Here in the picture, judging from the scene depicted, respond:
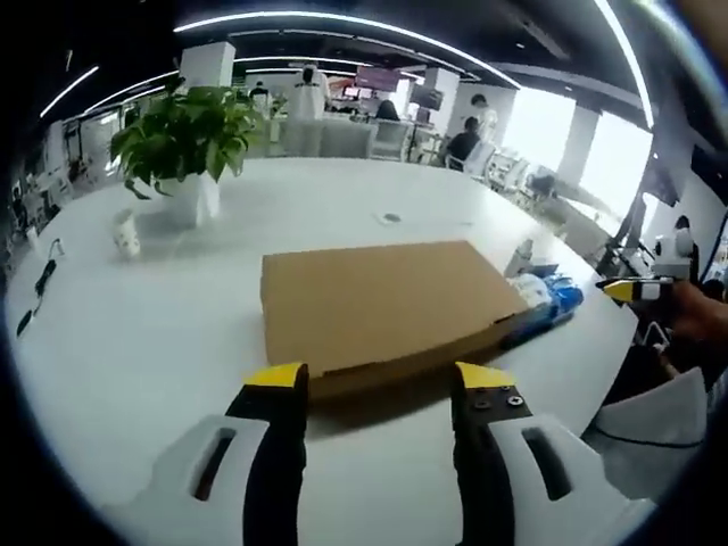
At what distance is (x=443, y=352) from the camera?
0.22 metres

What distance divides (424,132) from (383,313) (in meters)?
4.26

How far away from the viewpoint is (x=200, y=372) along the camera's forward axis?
20.6 centimetres

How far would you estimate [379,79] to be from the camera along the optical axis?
2.65 m

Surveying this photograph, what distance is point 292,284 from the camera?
237 millimetres

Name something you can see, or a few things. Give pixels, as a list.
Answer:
- table (137,341)

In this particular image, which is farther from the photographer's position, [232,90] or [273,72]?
[273,72]

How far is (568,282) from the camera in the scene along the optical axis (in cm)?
37.9

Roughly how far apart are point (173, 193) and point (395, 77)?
11.472ft

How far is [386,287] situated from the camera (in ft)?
0.83

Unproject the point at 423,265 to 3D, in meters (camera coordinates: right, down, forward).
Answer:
(0.060, 0.002, 0.289)

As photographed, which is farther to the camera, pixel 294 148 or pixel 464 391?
pixel 294 148

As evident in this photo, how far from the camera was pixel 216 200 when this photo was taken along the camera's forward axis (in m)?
0.47

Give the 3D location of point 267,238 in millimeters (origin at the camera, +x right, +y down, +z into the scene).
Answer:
(-207, -51, 435)

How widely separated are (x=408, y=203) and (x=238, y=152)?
1.572 feet

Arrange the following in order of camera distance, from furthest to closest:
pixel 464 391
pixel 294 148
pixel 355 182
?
pixel 294 148
pixel 355 182
pixel 464 391

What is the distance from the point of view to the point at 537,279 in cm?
35.0

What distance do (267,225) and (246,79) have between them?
7020 millimetres
